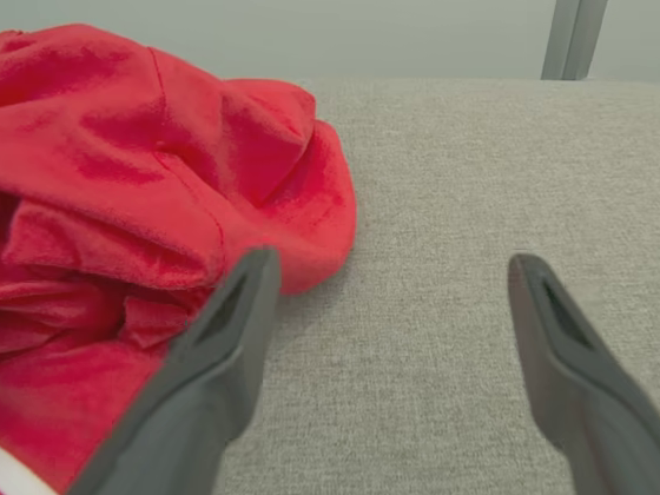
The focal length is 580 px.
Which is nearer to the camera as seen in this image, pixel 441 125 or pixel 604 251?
pixel 604 251

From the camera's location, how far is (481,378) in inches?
8.04

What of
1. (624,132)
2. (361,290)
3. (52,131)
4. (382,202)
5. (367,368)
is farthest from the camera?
(624,132)

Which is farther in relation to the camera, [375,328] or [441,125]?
[441,125]

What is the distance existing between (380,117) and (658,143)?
17.0cm

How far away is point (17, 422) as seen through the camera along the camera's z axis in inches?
7.14

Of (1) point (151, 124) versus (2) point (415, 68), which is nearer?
(1) point (151, 124)

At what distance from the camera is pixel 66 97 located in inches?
7.30

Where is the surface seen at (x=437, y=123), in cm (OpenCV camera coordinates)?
(6.7, -7.8, 35.4)

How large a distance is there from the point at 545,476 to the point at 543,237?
11.7 cm

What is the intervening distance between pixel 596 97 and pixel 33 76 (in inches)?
14.02

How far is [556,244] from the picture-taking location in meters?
0.26

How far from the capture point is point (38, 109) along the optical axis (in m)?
0.18

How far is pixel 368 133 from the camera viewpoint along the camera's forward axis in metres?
0.34

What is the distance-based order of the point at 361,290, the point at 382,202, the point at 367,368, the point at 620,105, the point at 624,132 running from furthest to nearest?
the point at 620,105 → the point at 624,132 → the point at 382,202 → the point at 361,290 → the point at 367,368

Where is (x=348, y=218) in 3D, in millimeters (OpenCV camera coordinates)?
(8, -12, 243)

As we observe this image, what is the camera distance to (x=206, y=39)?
0.68 m

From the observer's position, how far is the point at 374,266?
24.8 cm

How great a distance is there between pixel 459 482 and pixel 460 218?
0.430ft

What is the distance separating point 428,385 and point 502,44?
0.60 meters

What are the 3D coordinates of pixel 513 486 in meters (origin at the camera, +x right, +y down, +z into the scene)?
(0.058, 0.075, 0.177)

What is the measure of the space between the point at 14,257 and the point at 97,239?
0.075 ft

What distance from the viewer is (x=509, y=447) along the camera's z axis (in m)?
0.19
